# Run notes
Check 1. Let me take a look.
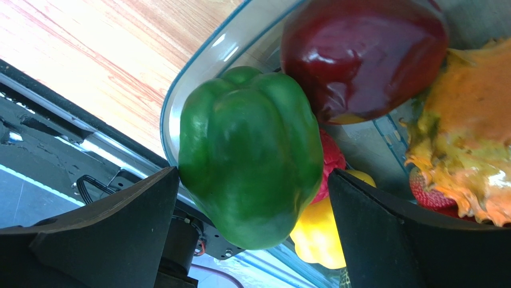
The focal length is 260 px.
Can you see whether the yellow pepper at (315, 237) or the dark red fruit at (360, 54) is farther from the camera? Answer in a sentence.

Seen from the camera, of the yellow pepper at (315, 237) and the dark red fruit at (360, 54) the further one is the yellow pepper.

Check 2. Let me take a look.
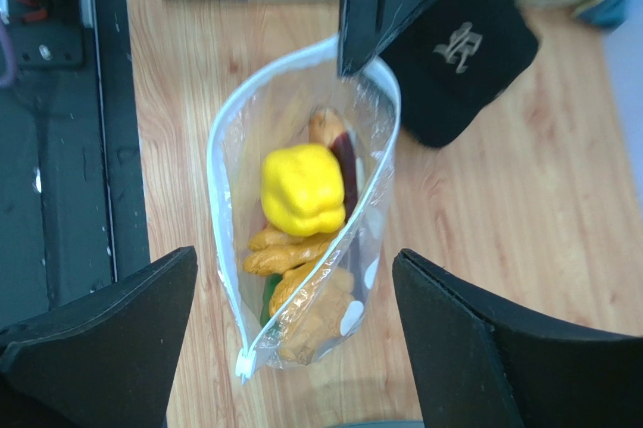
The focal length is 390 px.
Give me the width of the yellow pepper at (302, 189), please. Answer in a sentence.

Edge to edge, the yellow pepper at (302, 189) spans 73mm.

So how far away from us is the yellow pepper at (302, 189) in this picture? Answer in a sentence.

The distance from the camera to the yellow pepper at (302, 189) is 298mm.

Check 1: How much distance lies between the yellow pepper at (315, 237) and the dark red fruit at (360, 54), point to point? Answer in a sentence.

Taking depth into account, the yellow pepper at (315, 237) and the dark red fruit at (360, 54) are 137mm apart.

